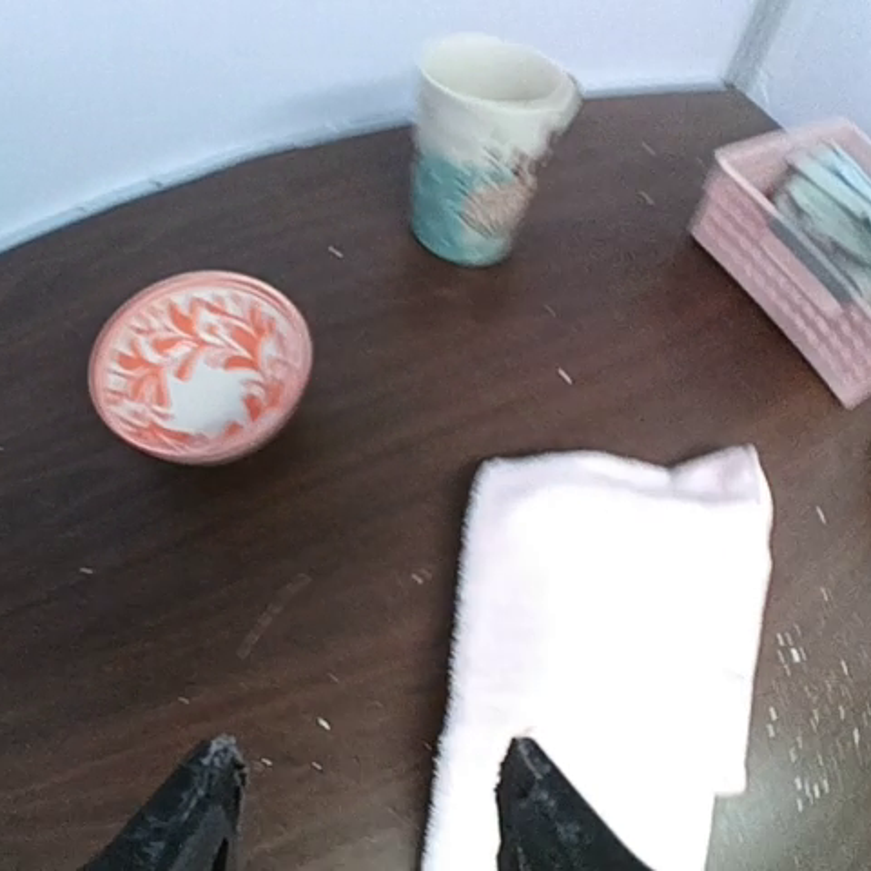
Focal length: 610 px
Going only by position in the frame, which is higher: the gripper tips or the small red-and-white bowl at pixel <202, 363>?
the small red-and-white bowl at pixel <202, 363>
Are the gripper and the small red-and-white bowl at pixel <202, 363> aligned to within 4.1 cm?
no
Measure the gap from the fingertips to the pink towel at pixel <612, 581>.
~25.0 cm
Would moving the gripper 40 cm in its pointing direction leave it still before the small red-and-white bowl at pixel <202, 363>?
no
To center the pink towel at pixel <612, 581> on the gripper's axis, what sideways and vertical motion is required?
right: 13.2 cm, down: 10.0 cm
